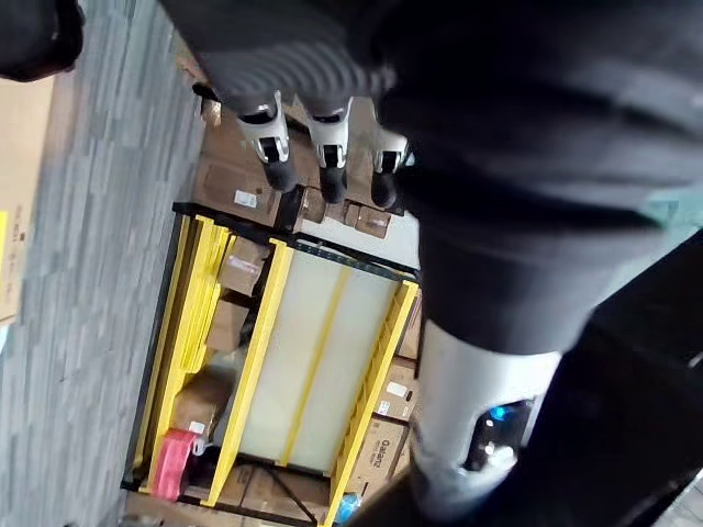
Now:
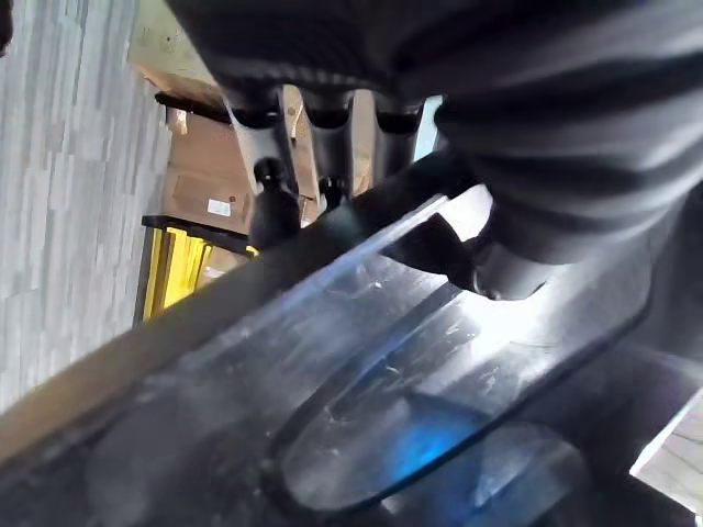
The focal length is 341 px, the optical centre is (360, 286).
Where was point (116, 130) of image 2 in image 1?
[155, 119]
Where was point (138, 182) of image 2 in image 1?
[171, 170]
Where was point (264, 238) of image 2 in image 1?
moved
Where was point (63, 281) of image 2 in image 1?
[96, 261]
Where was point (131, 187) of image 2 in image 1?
[164, 174]
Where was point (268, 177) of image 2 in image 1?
moved
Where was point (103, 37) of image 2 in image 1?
[148, 29]
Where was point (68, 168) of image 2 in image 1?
[108, 155]
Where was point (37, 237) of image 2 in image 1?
[76, 219]
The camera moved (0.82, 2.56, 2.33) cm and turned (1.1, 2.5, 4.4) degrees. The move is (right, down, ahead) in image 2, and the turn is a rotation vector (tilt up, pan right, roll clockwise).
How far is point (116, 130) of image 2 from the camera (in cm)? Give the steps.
Match in image 1: (155, 119)
Lens distortion: small
Corrected for the turn = (155, 119) rotated by (-1.1, -2.5, -4.4) degrees = (124, 139)
Disparity in y = 139 - 130 = 9 px, too small to triangulate
Depth ≈ 116.9 cm
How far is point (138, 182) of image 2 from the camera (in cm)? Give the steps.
Match in image 1: (171, 170)
Lens distortion: small
Corrected for the turn = (171, 170) rotated by (-1.1, -2.5, -4.4) degrees = (144, 190)
Disparity in y = 190 - 182 = 8 px, too small to triangulate
Depth ≈ 137.1 cm
